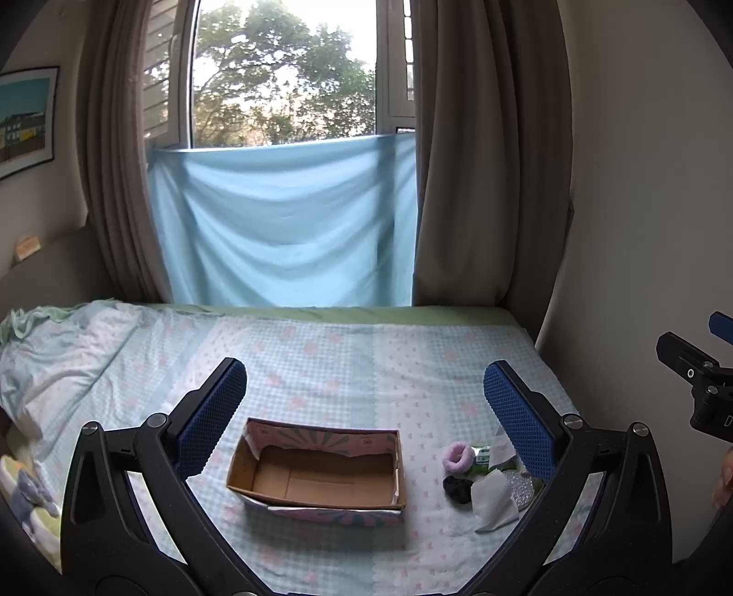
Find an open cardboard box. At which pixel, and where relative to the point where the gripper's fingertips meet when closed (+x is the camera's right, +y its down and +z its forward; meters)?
(321, 472), offset (-0.096, 0.367, 0.358)

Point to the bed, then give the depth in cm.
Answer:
(348, 358), 81.6 cm

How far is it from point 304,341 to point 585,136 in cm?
116.6

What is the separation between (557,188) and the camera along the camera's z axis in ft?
2.562

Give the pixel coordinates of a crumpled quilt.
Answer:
(60,362)

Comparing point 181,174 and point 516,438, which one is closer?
point 516,438

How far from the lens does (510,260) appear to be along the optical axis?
94.3cm

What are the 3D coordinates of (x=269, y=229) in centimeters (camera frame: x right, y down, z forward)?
(-42.0, -22.3, 114.6)

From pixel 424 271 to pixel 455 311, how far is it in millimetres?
192

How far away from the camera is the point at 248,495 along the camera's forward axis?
1.153ft

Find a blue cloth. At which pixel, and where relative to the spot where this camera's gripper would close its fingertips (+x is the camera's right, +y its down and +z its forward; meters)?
[284,229], offset (-0.349, -0.252, 1.017)

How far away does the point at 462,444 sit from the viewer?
0.492 metres

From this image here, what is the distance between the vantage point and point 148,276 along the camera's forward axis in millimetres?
1038

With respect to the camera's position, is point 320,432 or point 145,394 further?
point 145,394

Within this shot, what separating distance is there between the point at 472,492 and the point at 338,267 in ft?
3.298

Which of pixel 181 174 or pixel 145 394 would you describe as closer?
pixel 145 394

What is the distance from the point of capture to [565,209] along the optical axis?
79.6cm

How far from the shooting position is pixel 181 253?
1200mm

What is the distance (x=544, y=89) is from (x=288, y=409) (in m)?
1.263

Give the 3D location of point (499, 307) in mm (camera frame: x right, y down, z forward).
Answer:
(529, 105, 1047)

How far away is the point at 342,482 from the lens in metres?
0.470
